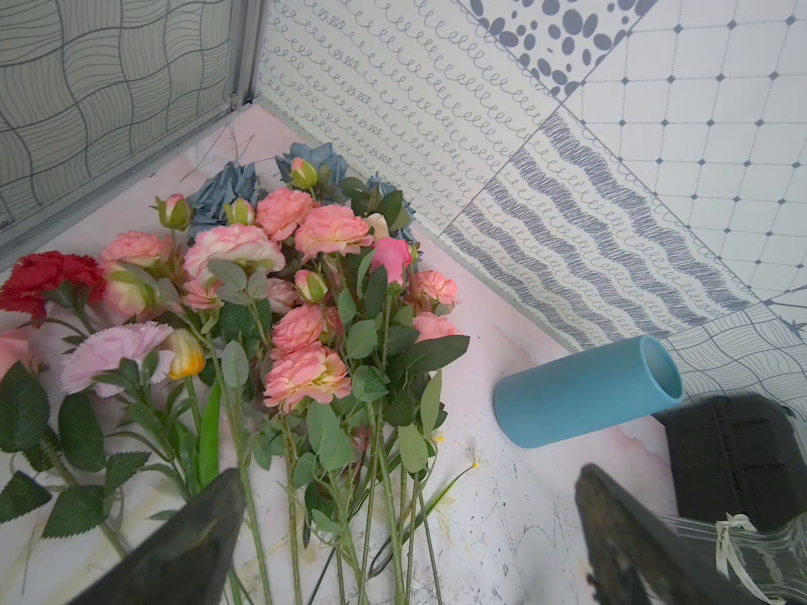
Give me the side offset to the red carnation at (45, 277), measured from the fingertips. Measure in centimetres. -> left 28.2 cm
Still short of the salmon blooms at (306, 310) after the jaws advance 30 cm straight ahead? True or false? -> false
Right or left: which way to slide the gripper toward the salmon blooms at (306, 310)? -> left
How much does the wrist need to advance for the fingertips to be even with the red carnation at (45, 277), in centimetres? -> 17.7 cm
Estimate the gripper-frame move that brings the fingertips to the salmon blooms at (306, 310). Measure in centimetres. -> left 10.0 cm, down 7.3 cm and forward 22.4 cm
